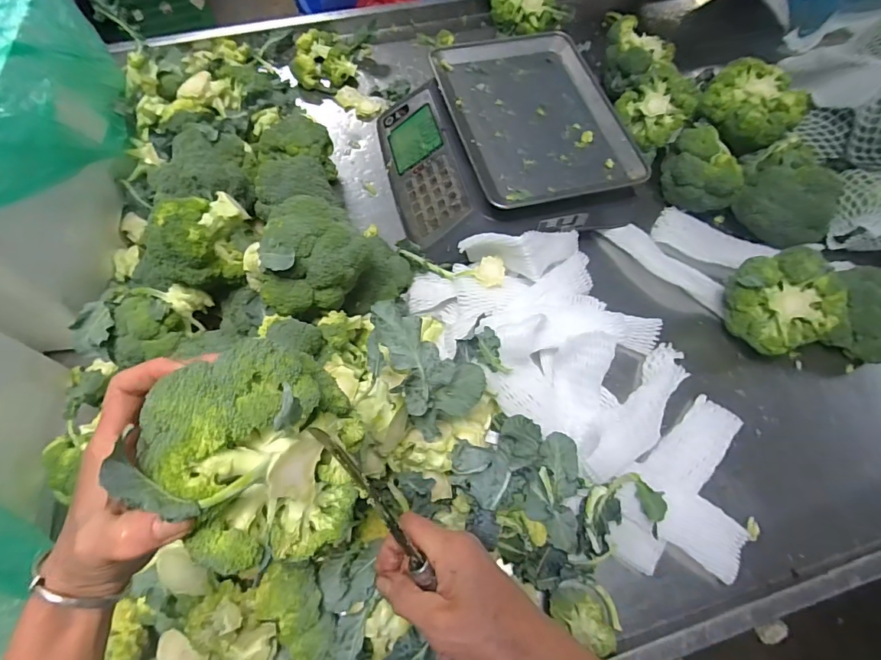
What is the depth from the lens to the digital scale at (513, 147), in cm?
70.9
